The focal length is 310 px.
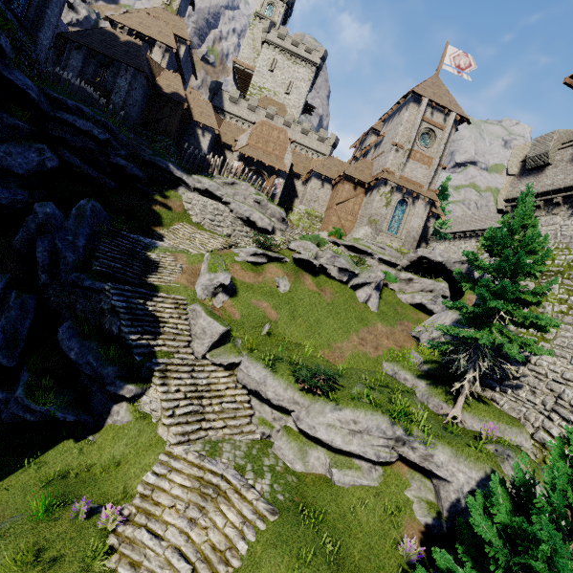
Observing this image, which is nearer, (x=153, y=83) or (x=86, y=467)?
(x=86, y=467)

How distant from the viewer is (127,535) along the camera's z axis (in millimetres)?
8443

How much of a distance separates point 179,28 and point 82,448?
141 feet

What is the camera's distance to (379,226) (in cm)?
3107

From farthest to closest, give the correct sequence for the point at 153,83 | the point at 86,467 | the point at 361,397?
1. the point at 153,83
2. the point at 361,397
3. the point at 86,467

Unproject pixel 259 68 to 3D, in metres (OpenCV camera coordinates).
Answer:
(-4.63, -37.67, 52.26)

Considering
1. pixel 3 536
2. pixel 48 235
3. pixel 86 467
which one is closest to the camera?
pixel 3 536

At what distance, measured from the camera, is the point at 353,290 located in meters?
23.5

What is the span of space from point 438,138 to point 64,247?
3391 cm

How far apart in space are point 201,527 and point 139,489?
2242 millimetres

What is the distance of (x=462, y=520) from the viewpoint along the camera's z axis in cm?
686

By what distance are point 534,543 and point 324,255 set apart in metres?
18.7

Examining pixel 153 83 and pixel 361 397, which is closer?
pixel 361 397

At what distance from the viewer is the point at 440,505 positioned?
9959 mm

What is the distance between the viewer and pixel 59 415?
1106 cm

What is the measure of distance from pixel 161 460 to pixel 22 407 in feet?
18.6

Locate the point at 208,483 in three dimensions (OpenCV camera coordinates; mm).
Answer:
(-2487, 6233, 9792)

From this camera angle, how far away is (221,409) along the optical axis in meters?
12.8

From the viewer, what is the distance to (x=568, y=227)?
49.0ft

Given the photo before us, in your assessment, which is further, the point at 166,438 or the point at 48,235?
the point at 48,235

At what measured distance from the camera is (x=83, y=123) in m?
18.7

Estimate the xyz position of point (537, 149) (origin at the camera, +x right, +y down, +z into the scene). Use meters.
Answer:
(14.03, -7.67, 17.01)

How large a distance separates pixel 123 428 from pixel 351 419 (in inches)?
330
